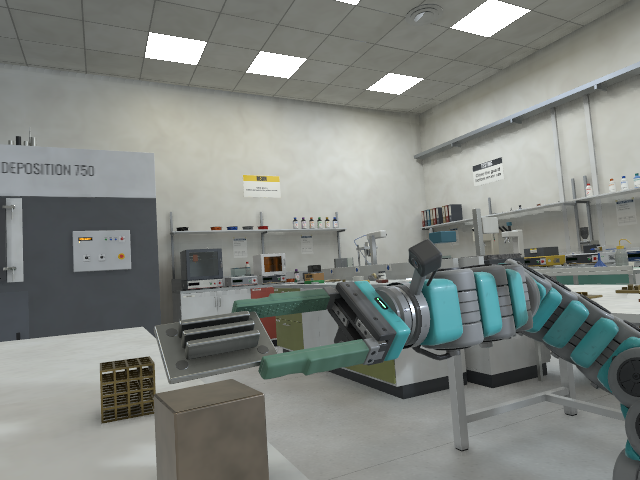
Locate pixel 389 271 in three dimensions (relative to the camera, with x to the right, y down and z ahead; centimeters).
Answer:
(68.7, 31.1, 439.0)

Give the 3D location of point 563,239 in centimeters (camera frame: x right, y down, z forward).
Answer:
(321.3, -0.7, 586.1)

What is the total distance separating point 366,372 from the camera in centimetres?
357.5

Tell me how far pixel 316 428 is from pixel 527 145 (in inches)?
206.97

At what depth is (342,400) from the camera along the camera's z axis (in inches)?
131.48

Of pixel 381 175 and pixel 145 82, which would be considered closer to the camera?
pixel 145 82

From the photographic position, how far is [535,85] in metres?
6.168

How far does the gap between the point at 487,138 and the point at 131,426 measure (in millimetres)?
7221

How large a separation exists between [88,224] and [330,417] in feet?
11.752

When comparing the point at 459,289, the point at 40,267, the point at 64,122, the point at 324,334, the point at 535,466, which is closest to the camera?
the point at 459,289

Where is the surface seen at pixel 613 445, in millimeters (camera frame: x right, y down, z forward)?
(1485, 1040, 2247)

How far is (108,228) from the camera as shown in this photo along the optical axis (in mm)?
5041

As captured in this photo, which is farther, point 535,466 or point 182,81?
point 182,81

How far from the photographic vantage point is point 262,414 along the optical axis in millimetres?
371

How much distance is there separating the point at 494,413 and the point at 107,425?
91.21 inches

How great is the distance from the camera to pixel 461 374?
233.5 centimetres

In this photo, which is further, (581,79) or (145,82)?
(145,82)

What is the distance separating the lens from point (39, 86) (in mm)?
5660

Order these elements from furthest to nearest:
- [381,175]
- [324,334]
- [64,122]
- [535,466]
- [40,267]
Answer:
[381,175] → [64,122] → [40,267] → [324,334] → [535,466]

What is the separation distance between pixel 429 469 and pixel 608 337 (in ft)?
5.624

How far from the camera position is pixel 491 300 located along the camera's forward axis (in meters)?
0.505

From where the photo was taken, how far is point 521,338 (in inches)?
140.85

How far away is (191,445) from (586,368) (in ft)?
2.110
